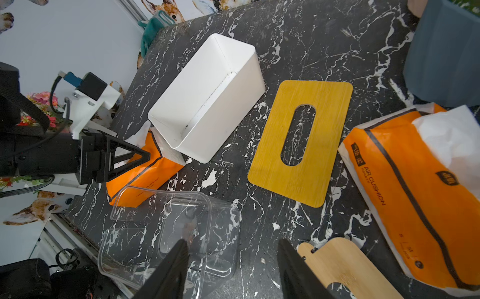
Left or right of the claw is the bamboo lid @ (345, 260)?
Right, as far as I can tell.
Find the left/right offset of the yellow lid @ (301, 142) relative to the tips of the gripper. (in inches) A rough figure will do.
5 inches right, roughly.
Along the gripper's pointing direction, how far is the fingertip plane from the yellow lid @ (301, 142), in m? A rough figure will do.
0.21 metres or so.
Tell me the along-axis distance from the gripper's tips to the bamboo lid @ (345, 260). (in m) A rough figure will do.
Around 0.07 metres forward.
